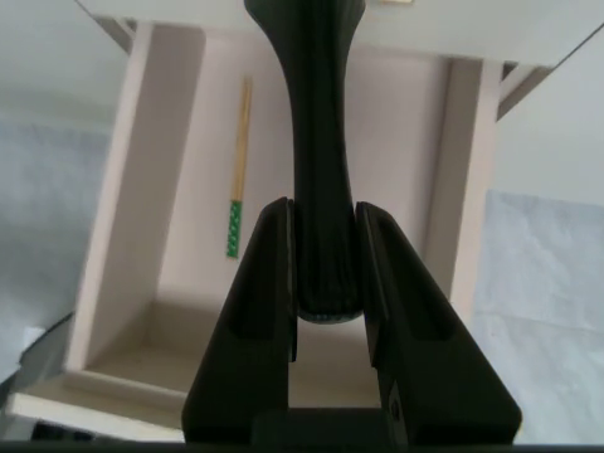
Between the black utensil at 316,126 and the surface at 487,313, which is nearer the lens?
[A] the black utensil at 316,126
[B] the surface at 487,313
[A] the black utensil at 316,126
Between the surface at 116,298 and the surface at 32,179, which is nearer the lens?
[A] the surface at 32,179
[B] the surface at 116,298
[B] the surface at 116,298
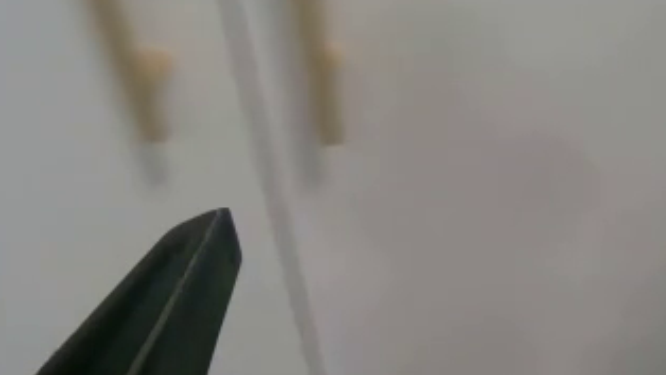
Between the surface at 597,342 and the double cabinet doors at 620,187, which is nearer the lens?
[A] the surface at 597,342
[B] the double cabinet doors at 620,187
[B] the double cabinet doors at 620,187
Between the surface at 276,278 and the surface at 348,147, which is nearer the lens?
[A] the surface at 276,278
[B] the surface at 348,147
[B] the surface at 348,147
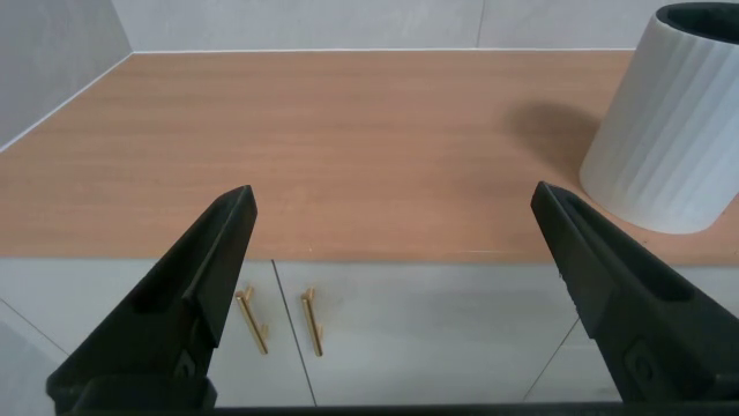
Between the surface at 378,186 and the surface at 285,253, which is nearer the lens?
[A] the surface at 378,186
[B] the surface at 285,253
[B] the surface at 285,253
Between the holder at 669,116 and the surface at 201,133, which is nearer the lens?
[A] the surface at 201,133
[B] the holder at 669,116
[B] the holder at 669,116
